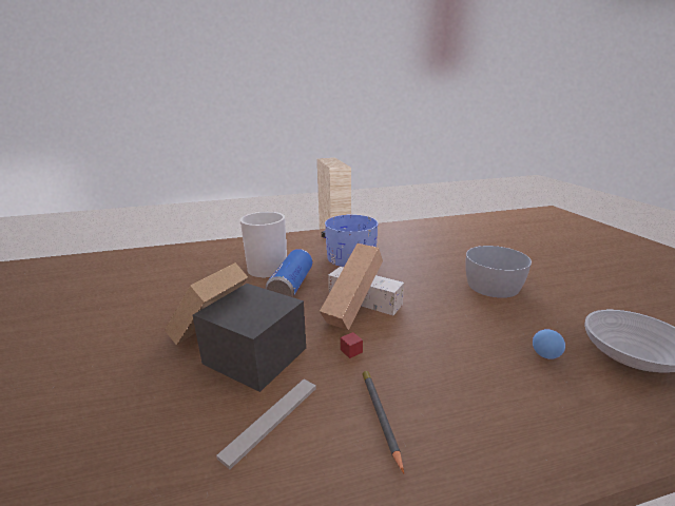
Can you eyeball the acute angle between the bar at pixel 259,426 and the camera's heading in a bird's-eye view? 37 degrees.
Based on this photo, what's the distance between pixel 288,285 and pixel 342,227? 27.6 cm.
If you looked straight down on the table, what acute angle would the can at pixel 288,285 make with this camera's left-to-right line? 79 degrees.
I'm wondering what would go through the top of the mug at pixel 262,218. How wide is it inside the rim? 8.0 cm.
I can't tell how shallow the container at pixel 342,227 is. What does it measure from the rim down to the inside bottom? 8.0 cm.
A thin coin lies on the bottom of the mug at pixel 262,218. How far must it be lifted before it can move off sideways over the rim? 10.9 cm.
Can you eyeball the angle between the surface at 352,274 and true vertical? 59 degrees.
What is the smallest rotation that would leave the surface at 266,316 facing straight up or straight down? 0 degrees.
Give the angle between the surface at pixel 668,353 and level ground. 34 degrees.
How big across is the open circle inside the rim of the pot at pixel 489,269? 11.0 cm.
